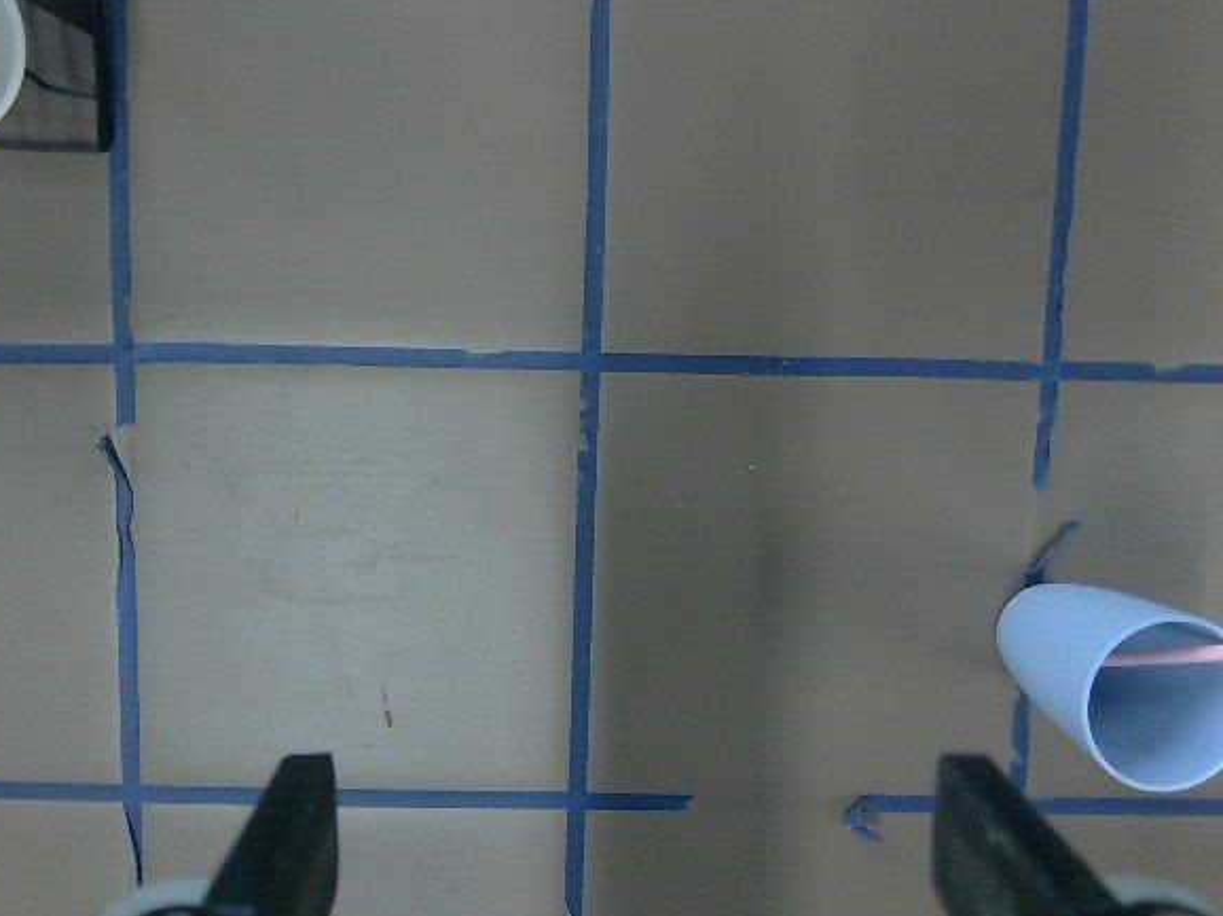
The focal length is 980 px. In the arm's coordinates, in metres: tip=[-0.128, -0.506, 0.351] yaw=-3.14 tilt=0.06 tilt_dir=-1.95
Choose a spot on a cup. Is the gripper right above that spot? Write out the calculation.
Cup: pixel (1150, 720)
Going straight down, the gripper lands at: (565, 497)
Offset right in the image ≈ 0.279 m
Offset up in the image ≈ -0.107 m
Image right, in the arm's axes = (cos(yaw), sin(yaw)) = (cos(-3.14), sin(-3.14)) = (-1.000, -0.002)
Image up, in the arm's axes = (-sin(yaw), cos(yaw)) = (0.002, -1.000)
Move = offset right × image right + offset up × image up = 0.279 × (-1.000, -0.002) + (-0.107) × (0.002, -1.000) = (-0.279, 0.106) m
New position = tip + move = (-0.128, -0.506) + (-0.279, 0.106) = (-0.407, -0.400) m
Distance to move = √((-0.279)² + 0.106²) = 0.298 m
Lined up (within 0.02 m)? 0.298 ≥ 0.02, so no
